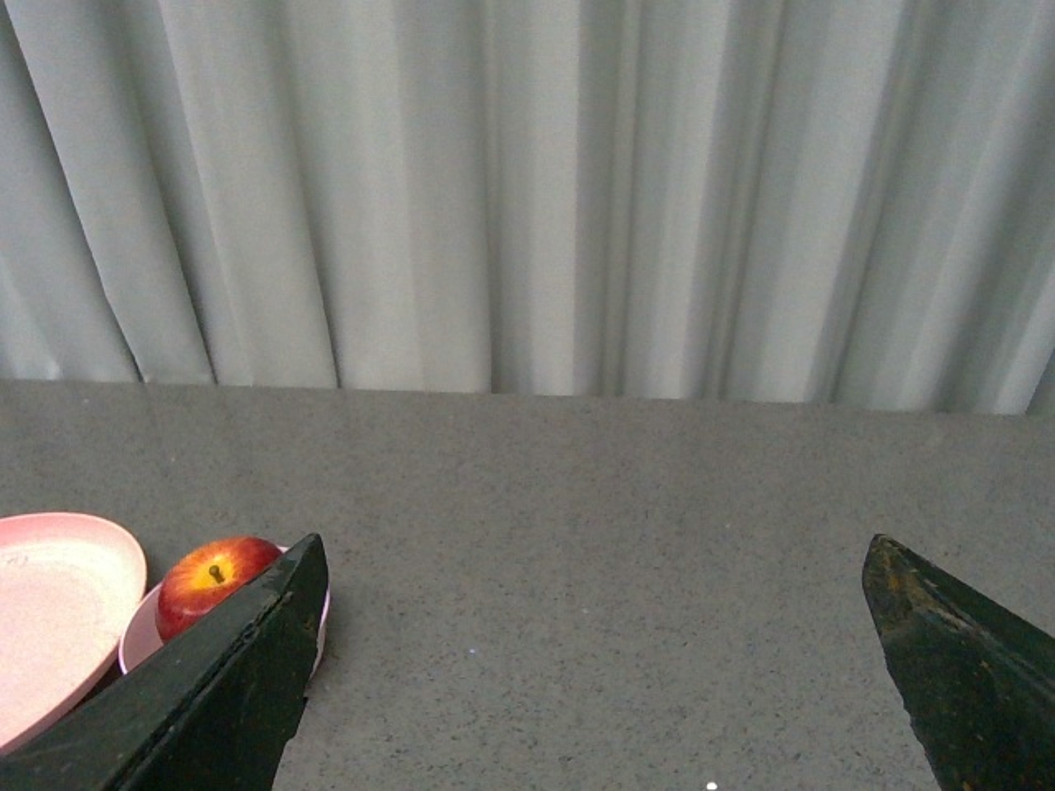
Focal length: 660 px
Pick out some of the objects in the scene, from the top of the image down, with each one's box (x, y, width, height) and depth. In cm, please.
- gray curtain: [0, 0, 1055, 414]; 60.2 cm
- pink plate: [0, 513, 147, 242]; 47.9 cm
- red apple: [155, 536, 127, 105]; 36.3 cm

